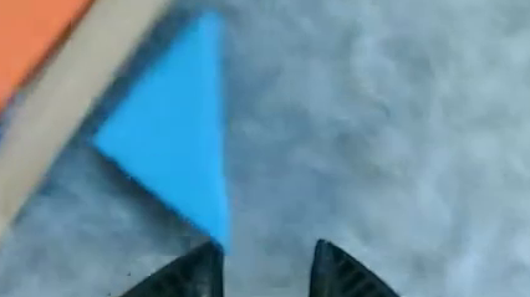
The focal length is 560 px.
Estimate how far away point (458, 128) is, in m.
0.126
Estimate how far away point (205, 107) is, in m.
0.108
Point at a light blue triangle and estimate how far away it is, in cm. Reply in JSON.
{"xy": [163, 132], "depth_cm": 10.9}
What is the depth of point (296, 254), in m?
0.126
